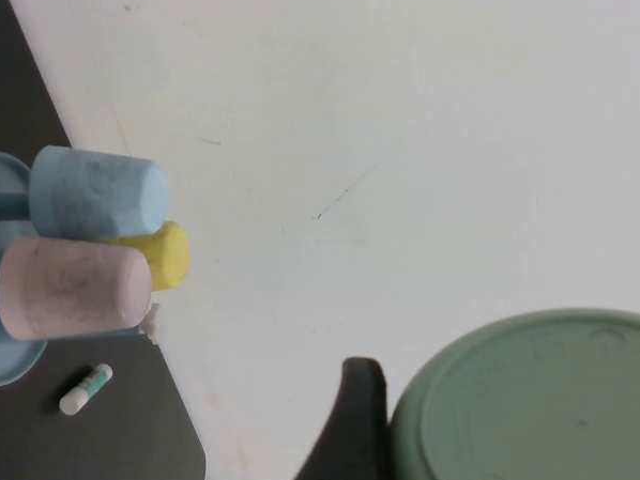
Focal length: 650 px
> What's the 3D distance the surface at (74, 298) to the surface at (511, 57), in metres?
0.465 m.
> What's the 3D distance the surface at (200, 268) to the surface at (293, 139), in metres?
0.234 m.
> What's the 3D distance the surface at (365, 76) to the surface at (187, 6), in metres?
0.191 m.
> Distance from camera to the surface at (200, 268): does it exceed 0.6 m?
Yes.
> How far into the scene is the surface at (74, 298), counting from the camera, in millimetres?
500 mm.
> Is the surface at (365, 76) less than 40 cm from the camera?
No.
